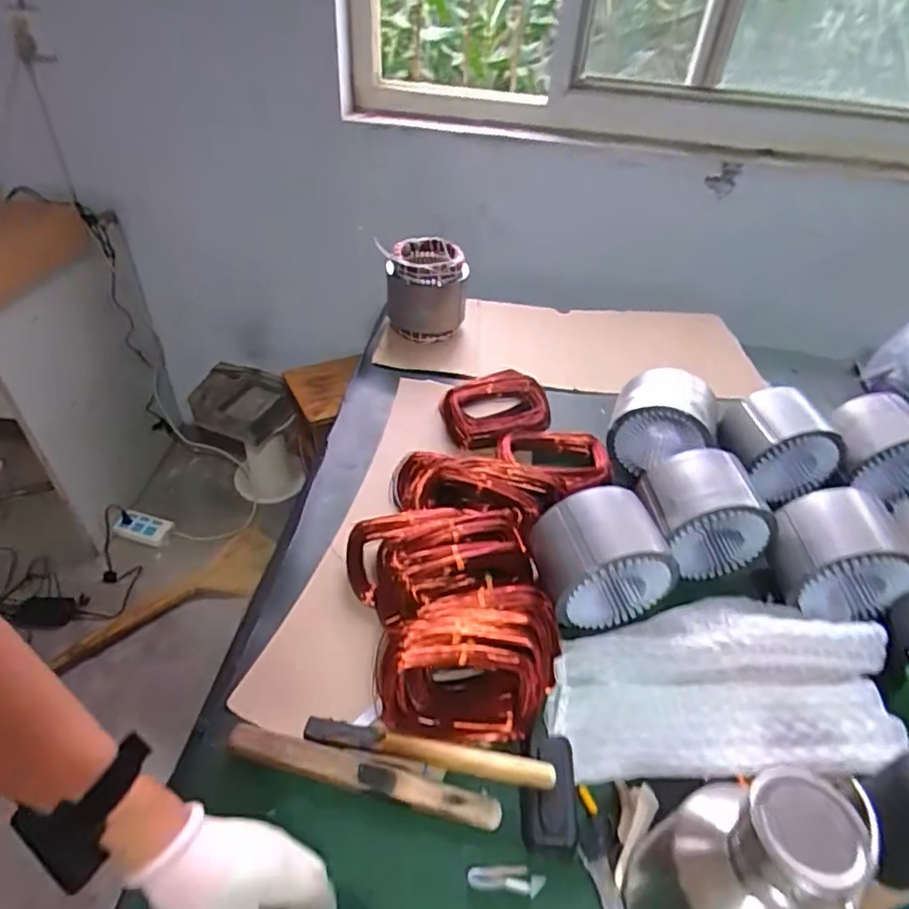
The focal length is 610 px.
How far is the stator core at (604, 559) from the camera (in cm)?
75.0
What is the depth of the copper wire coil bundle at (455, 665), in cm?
67.9
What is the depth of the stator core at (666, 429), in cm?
95.6
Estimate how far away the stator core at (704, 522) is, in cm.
82.2
